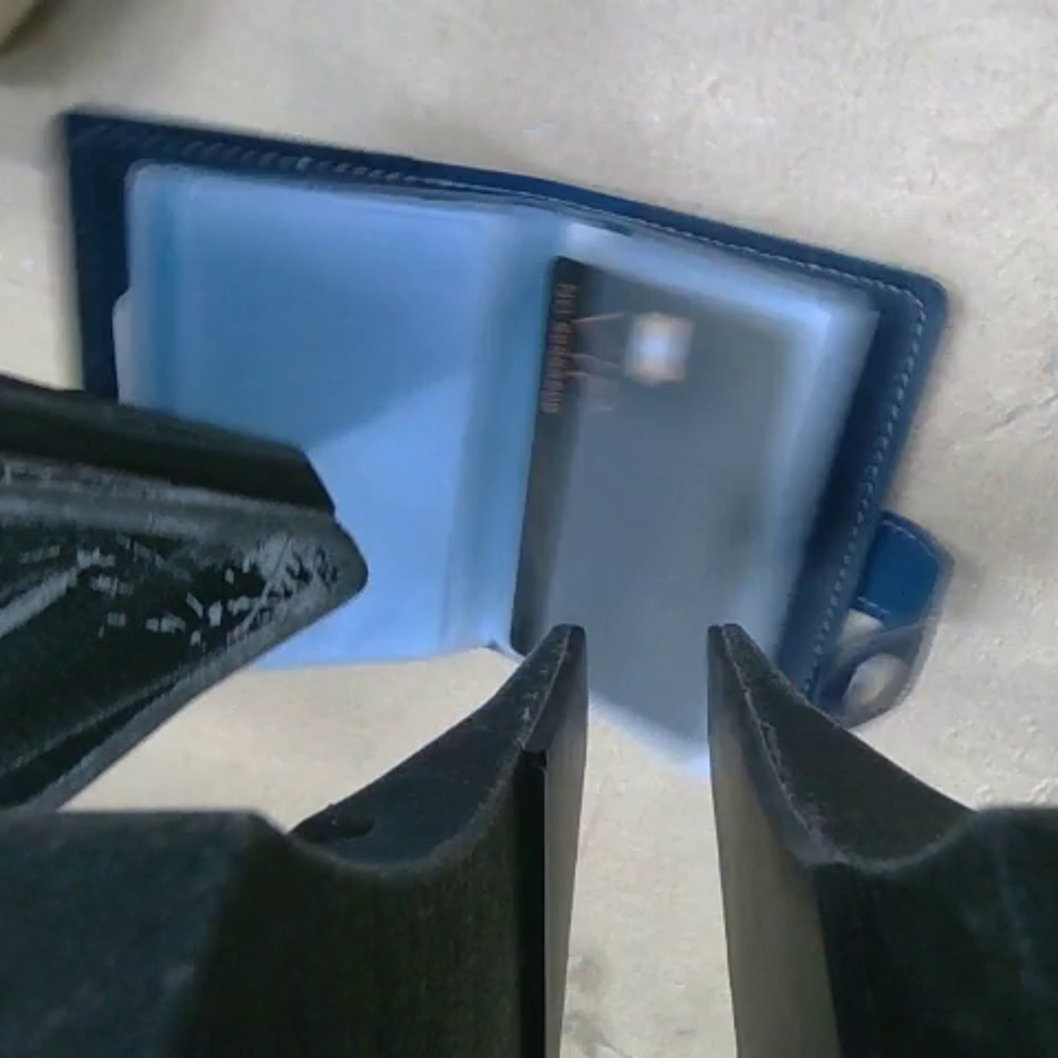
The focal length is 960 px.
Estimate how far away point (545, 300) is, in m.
0.18
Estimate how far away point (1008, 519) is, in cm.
17.2
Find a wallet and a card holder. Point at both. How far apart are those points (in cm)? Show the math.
Wallet: pixel (587, 384), depth ≈ 17.8 cm
Card holder: pixel (867, 574), depth ≈ 18.3 cm
Difference across the image ≈ 6.4 cm
Depth difference = 18.3 - 17.8 = 0.5 cm
Distance = sqrt(difference across the image^2 + depth difference^2) = sqrt(6.4^2 + 0.5^2) = 6.4 cm
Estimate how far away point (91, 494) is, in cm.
11.2
